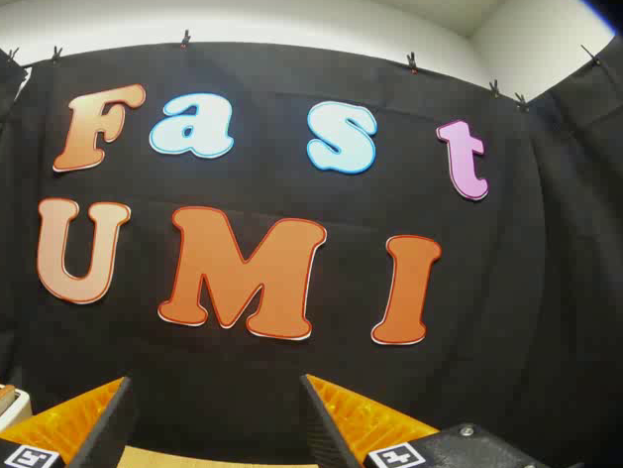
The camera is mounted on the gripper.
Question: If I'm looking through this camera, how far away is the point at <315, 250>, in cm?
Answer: 76.2 centimeters

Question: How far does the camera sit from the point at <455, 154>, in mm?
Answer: 862 millimeters

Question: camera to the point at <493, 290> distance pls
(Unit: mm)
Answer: 799 millimeters

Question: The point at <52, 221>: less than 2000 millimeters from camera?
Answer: yes

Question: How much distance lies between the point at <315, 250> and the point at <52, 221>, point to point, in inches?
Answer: 29.2 inches

